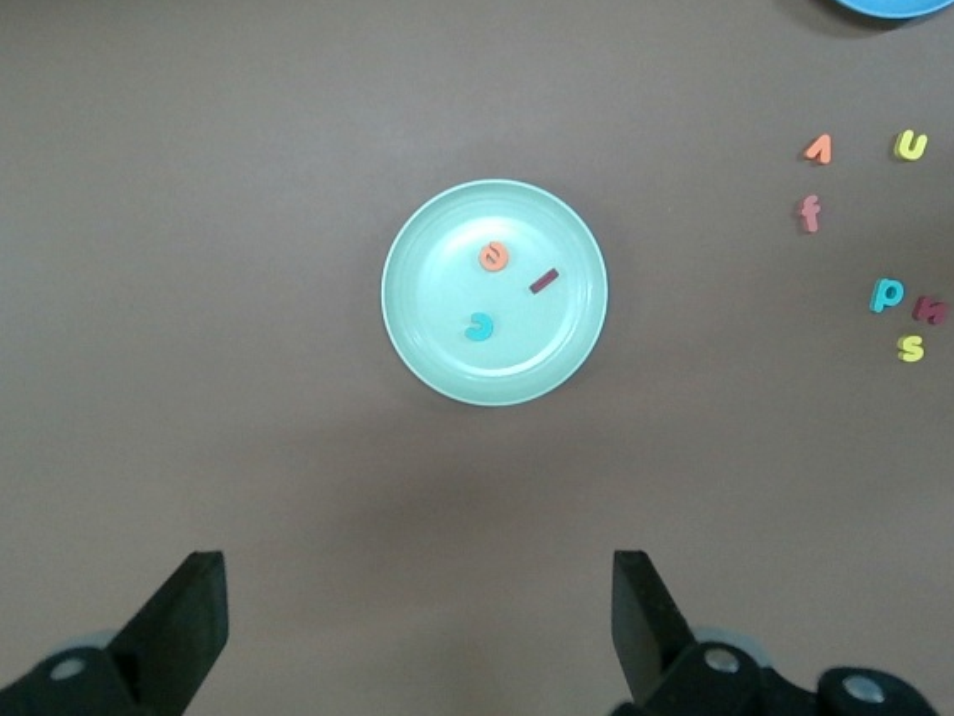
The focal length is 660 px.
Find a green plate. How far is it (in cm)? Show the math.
Location: (441, 368)
Endpoints: (414, 373), (575, 212)
Size in the image = sqrt((575 - 414)^2 + (373 - 212)^2) = 228 px
True size ≈ 19.9 cm
Depth = focal length * true size / size in the image = 660 * 19.9 / 228 = 57.6 cm
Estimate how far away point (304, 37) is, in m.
0.57
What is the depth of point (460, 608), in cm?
62.5
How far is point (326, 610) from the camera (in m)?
0.62
